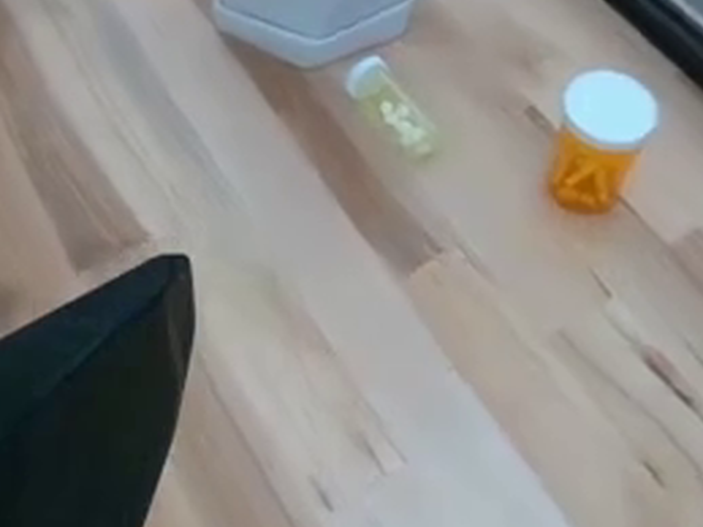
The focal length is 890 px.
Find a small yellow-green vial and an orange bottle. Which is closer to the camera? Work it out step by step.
Small yellow-green vial: at (392, 104), depth ≈ 50.5 cm
Orange bottle: at (603, 139), depth ≈ 41.5 cm
Compare the depths: 41.5 < 50.5
Closer: orange bottle
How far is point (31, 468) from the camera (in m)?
0.069
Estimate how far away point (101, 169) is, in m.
0.471
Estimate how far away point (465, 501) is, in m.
0.371
